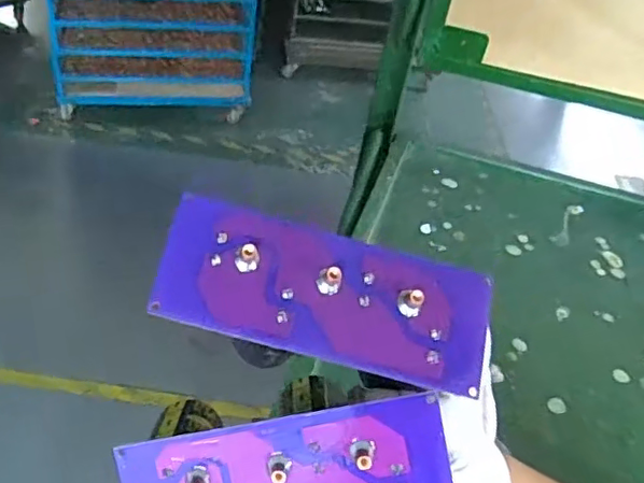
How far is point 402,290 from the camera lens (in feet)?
0.86

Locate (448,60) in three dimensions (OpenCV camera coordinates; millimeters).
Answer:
(150, -219, 779)

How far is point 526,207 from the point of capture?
79.3 centimetres

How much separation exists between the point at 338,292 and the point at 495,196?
58.9 cm

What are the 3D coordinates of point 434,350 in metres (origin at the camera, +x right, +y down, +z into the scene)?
(0.045, 0.045, 0.258)

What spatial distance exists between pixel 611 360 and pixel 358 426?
17.34 inches

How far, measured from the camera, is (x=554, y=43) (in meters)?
0.75

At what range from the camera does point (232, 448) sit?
0.26 m

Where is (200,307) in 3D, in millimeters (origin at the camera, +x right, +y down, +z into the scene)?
(-49, 26, 242)

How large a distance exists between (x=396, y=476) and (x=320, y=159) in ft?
8.74

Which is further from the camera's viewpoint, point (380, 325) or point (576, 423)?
point (576, 423)

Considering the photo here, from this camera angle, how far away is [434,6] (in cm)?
74.8

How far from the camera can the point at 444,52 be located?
0.77 metres

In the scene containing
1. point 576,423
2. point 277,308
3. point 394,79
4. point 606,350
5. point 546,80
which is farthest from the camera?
point 394,79

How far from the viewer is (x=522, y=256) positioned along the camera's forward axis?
0.72 metres

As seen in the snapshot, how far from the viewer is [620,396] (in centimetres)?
58.2

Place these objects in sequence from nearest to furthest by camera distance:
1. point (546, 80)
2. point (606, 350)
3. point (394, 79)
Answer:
1. point (606, 350)
2. point (546, 80)
3. point (394, 79)

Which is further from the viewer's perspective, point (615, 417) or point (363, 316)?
point (615, 417)

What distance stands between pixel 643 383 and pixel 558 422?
0.381ft

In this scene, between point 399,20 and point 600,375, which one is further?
point 399,20

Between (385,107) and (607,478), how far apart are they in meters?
0.53

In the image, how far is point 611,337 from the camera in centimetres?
64.6

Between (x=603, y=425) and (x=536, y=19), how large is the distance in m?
0.44
